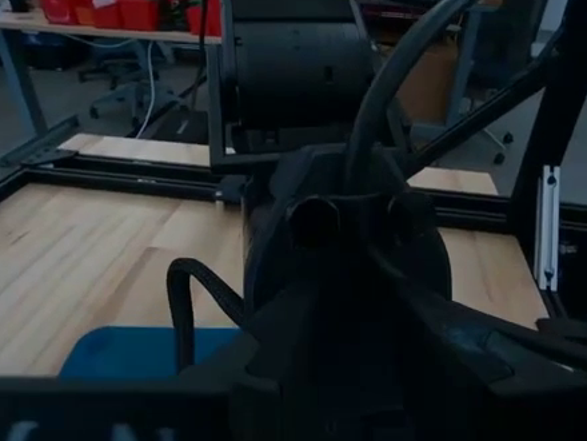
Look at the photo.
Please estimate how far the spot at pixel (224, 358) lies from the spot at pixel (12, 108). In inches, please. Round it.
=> 155 in
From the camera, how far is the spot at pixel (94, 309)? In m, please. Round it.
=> 0.46 m
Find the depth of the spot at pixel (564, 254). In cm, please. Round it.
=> 56 cm
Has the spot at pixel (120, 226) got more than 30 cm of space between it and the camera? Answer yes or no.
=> Yes
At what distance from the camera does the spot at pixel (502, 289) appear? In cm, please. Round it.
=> 49 cm
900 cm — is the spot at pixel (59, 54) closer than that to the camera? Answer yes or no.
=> Yes
